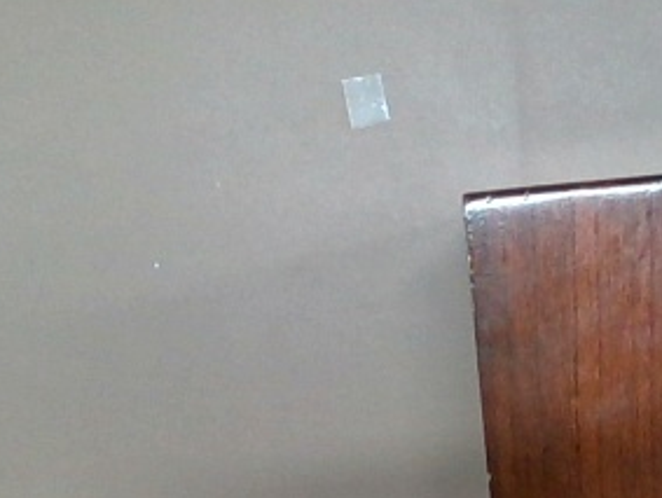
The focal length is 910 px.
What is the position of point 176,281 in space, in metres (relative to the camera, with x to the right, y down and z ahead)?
(-0.095, 0.022, 0.585)

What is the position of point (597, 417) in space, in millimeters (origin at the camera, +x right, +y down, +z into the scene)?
(104, 65, 342)

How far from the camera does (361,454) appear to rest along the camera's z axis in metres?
0.566

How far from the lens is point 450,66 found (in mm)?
559

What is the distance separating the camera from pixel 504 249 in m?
0.348

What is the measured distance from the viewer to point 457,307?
0.557m

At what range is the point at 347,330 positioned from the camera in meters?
0.568

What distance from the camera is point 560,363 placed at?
345 millimetres

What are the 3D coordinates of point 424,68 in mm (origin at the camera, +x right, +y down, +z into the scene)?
(57, -107, 561)

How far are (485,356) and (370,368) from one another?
0.221 m

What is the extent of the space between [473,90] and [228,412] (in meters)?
0.251

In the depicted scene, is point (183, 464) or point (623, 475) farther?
point (183, 464)

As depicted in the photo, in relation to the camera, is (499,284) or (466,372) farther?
(466,372)

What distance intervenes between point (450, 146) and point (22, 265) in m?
0.278

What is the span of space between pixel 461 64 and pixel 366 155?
0.079 metres

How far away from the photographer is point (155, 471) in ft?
1.928

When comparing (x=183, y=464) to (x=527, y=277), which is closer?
(x=527, y=277)

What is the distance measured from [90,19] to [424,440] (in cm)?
32.7

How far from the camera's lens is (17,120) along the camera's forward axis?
23.67 inches

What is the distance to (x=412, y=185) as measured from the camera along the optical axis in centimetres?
56.2
